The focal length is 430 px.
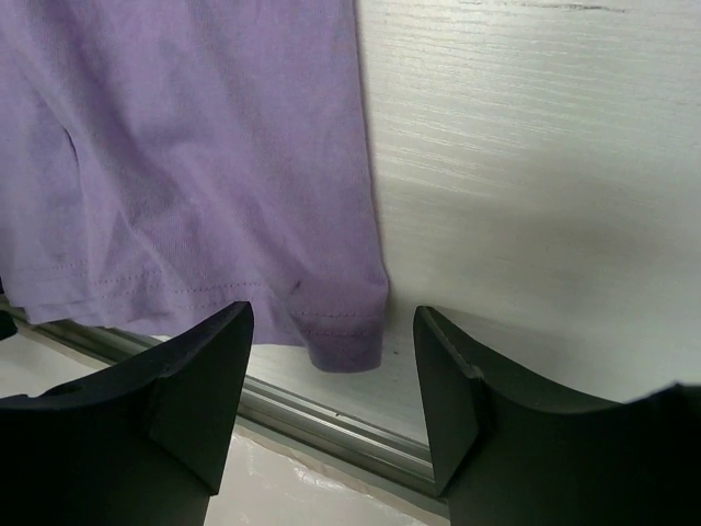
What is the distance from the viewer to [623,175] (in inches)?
4.29

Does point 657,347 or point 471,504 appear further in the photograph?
point 657,347

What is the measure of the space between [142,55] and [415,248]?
0.12 metres

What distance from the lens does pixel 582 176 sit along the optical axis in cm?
11.3

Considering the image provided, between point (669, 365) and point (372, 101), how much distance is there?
0.380 feet

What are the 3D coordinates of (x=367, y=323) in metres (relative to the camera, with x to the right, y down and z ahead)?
(0.006, 0.020, 0.156)

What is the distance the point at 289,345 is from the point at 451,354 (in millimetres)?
93

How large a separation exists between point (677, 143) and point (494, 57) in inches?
1.92

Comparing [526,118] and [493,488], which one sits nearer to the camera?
[493,488]

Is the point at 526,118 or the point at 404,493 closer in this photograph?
the point at 526,118

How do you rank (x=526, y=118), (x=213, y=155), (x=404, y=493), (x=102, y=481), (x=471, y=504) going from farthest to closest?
(x=404, y=493)
(x=213, y=155)
(x=526, y=118)
(x=471, y=504)
(x=102, y=481)

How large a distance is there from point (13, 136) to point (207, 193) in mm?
106

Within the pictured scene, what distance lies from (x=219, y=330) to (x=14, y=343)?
247 mm

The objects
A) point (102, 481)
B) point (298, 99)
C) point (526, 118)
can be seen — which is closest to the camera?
point (102, 481)

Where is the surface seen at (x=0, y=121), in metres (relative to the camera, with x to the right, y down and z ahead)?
(-0.156, -0.066, 0.189)

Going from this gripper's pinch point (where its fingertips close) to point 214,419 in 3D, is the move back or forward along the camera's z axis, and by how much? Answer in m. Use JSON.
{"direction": "back", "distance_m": 0.037}

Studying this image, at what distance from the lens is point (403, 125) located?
0.12 metres

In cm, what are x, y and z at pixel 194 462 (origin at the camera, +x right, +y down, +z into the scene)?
(-3.6, 4.5, 9.9)

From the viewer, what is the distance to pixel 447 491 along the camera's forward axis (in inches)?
4.22

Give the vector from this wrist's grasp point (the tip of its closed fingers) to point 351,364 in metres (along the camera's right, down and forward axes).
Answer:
(0.006, 0.020, 0.017)

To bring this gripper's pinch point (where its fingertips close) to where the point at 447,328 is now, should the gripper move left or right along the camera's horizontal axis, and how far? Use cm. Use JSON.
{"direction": "right", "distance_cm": 3.3}

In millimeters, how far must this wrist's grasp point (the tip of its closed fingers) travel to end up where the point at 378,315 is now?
16

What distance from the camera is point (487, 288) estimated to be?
0.445ft

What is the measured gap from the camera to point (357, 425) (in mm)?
184

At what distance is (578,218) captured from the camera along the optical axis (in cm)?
11.7

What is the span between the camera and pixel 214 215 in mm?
165

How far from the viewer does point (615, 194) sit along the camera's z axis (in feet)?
0.36
